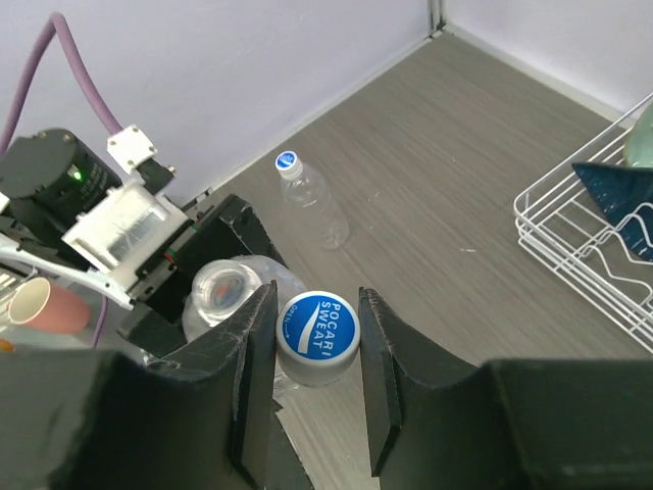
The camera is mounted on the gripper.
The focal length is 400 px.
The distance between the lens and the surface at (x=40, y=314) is 65.2 cm.
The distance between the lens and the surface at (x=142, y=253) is 24.3 cm.
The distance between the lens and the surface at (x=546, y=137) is 66.3 cm.
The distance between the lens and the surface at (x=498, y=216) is 62.0 cm.
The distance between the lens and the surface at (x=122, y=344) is 70.1 cm.
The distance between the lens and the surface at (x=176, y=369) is 7.0 cm.
